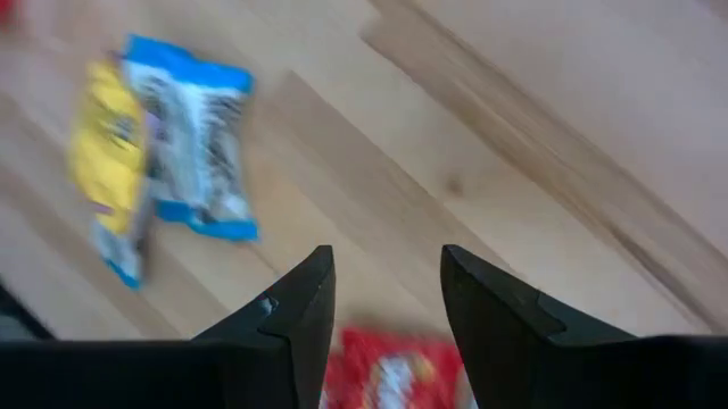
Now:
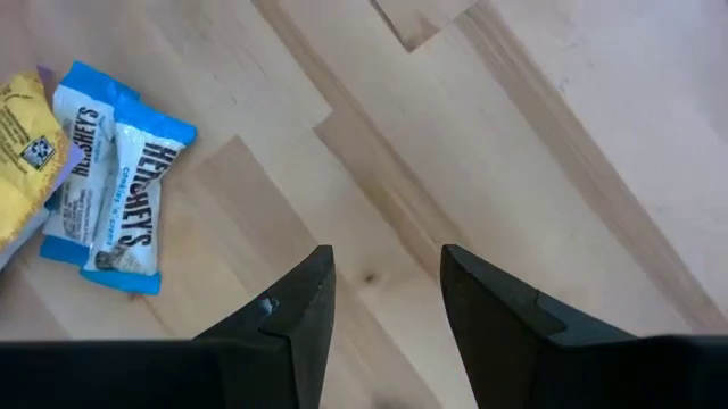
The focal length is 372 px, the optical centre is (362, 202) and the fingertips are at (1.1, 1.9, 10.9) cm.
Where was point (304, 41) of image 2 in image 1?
out of view
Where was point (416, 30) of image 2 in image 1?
out of view
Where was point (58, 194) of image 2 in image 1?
[152, 162]
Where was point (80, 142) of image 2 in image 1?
[154, 110]
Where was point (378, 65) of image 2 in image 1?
out of view
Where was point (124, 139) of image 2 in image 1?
[189, 98]
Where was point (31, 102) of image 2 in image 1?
[109, 85]
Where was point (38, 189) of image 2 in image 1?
[137, 161]
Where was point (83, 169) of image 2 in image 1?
[163, 135]
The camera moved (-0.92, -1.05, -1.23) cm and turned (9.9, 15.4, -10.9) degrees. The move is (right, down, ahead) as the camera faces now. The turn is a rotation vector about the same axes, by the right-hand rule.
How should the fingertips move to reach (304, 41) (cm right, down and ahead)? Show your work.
In image 1: out of view, so can't triangulate
Estimated depth ≈ 17.4 cm
Right of the camera = (x - centre x) × depth / focal length = (304 - 362) × 17.4 / 372 = -2.7 cm
Down from the camera = (y - centre y) × depth / focal length = (41 - 202) × 17.4 / 372 = -7.5 cm
From the fingertips = (right, down, depth) - fingertips = (-2.7, -7.5, 17.4) - (1.1, 1.9, 10.9) = (-3.8, -9.4, 6.5) cm
Is that point where the fingertips would close? no
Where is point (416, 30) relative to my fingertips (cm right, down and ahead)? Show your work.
In image 1: out of view, so can't triangulate
Estimated depth ≈ 17.1 cm
Right of the camera = (x - centre x) × depth / focal length = (416 - 362) × 17.1 / 372 = 2.5 cm
Down from the camera = (y - centre y) × depth / focal length = (30 - 202) × 17.1 / 372 = -7.9 cm
From the fingertips = (right, down, depth) - fingertips = (2.5, -7.9, 17.1) - (1.1, 1.9, 10.9) = (1.4, -9.8, 6.2) cm
Is that point where the fingertips would close? no
